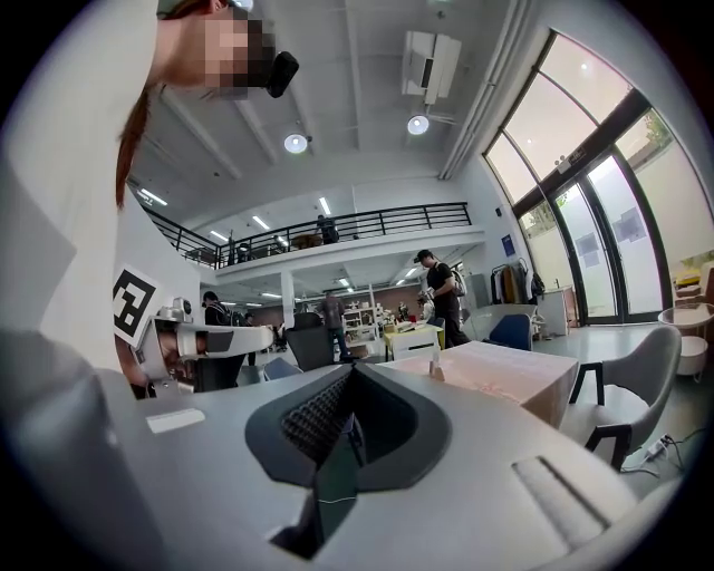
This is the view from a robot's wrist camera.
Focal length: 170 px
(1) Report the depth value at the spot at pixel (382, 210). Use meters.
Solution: approximately 4.297 m
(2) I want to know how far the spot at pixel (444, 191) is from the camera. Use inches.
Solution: approximately 177.4 in
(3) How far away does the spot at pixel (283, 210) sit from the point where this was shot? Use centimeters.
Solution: approximately 631.5 cm
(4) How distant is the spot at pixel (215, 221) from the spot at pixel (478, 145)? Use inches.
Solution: approximately 334.0 in
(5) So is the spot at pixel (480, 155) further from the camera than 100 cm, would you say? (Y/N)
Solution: Y
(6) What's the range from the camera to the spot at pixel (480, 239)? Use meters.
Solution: approximately 3.890 m
